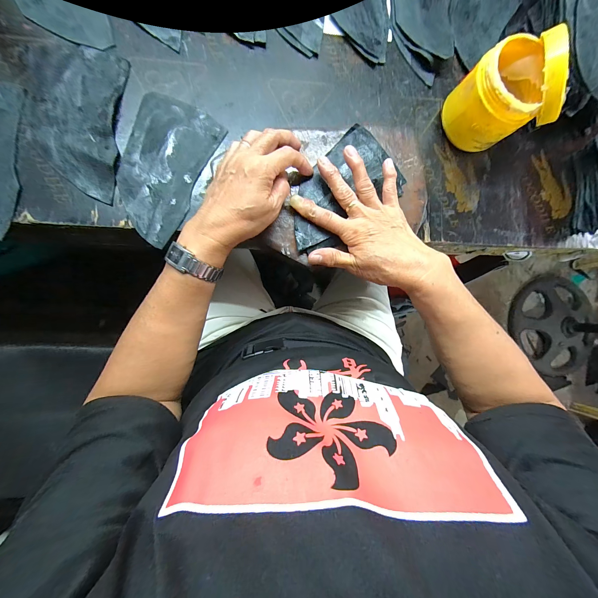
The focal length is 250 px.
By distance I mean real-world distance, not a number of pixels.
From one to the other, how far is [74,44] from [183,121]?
134 mm

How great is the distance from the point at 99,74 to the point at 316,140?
0.26 m

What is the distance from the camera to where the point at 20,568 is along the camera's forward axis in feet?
0.41

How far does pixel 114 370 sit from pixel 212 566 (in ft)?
0.67

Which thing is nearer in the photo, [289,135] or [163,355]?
[163,355]

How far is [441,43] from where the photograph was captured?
13.80 inches

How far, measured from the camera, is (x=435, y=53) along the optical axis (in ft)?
1.14

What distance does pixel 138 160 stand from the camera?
29.5cm

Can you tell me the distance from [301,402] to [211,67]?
0.40 meters

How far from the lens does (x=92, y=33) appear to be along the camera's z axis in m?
0.29

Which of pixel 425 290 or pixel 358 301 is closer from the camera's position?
pixel 425 290

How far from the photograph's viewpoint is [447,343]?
0.28 metres

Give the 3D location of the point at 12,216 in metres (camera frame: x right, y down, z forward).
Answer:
(-0.303, -0.087, 0.268)

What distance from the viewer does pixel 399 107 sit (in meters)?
0.36

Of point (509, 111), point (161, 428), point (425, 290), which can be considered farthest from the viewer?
point (509, 111)

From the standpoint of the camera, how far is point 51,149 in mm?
276

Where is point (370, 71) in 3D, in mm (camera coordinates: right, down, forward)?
(99, -316, 352)

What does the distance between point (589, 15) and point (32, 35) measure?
65.2cm

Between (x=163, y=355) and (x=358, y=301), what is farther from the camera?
(x=358, y=301)

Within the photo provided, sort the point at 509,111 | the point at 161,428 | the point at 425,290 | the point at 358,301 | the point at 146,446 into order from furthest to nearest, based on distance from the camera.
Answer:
the point at 358,301
the point at 509,111
the point at 425,290
the point at 161,428
the point at 146,446

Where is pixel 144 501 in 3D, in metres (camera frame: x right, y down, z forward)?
(-0.101, 0.132, 0.165)

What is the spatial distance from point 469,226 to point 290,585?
0.43 meters

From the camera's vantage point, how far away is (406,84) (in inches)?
14.24
